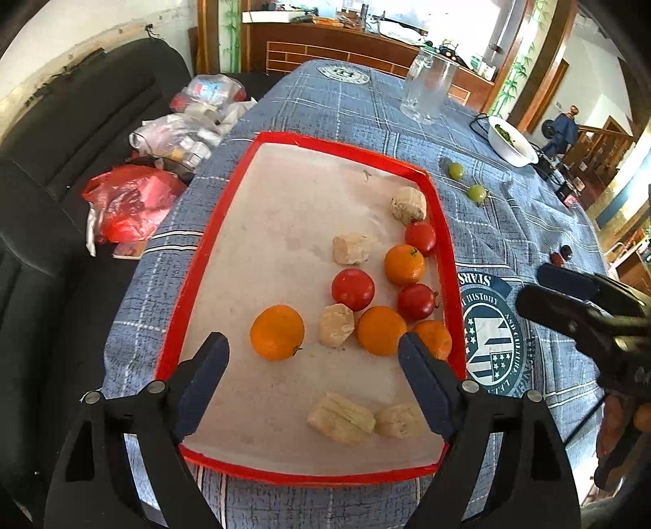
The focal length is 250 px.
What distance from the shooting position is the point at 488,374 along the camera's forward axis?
0.586 feet

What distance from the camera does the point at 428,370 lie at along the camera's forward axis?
8.0 cm

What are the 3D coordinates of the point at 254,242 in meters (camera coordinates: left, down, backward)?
(0.049, -0.021, -0.207)

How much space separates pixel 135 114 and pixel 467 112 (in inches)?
42.72

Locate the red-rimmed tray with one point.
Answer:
[191, 281]

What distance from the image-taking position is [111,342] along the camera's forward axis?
155 mm

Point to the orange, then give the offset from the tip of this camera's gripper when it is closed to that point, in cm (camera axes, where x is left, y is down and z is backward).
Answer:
(277, 333), offset (2.1, 0.4, -1.4)

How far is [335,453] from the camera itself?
5.36 inches

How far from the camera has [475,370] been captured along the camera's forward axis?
0.180m

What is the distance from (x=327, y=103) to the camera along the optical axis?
369mm

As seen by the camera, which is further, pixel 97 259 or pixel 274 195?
pixel 97 259

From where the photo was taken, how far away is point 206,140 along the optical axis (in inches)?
24.66

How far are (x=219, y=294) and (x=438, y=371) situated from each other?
0.157 m

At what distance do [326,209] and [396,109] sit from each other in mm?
345

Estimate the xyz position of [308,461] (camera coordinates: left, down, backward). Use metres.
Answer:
(0.003, 0.130, -0.131)

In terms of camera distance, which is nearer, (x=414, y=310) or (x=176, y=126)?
(x=414, y=310)

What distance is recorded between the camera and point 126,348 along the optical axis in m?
0.149

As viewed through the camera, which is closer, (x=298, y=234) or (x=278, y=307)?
(x=278, y=307)

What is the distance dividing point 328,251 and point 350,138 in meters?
0.186
